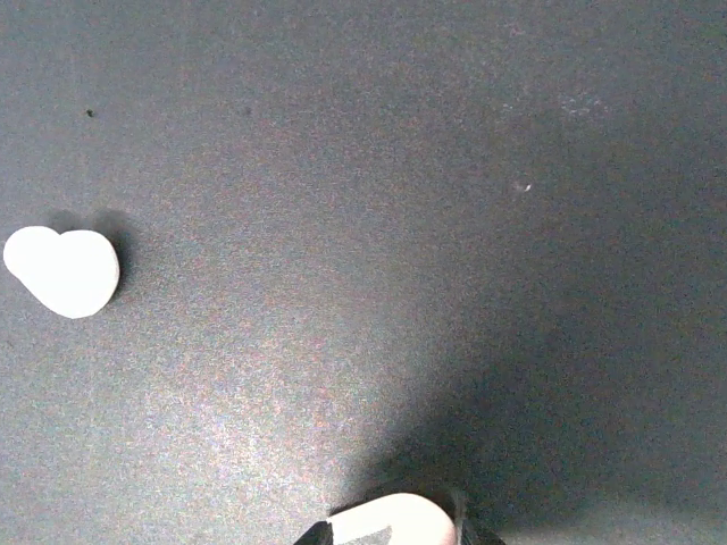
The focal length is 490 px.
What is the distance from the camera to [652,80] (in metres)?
0.091

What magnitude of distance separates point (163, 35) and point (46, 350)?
8.9 cm

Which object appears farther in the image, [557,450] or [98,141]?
[98,141]

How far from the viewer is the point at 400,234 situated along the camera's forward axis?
10.7cm

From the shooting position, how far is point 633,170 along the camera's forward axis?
93mm

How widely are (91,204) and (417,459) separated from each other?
0.336 ft

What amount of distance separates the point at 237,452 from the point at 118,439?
0.116 ft

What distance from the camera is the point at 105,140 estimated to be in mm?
124

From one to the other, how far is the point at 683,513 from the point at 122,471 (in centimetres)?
13.6

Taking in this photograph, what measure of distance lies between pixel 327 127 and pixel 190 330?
2.36 inches

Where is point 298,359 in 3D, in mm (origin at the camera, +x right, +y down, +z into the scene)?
(-15, 20, 117)

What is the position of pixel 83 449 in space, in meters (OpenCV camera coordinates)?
(-0.077, 0.048, 0.137)

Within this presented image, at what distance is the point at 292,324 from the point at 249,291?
0.043 feet

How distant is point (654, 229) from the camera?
3.67 inches

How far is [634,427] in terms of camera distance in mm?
98

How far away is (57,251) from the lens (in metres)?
0.120

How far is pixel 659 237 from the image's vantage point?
0.306 ft

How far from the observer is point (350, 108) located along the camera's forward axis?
4.20 inches

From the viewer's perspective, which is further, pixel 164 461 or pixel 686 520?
pixel 164 461

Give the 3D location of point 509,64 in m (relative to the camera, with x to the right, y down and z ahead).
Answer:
(0.029, -0.042, 0.097)
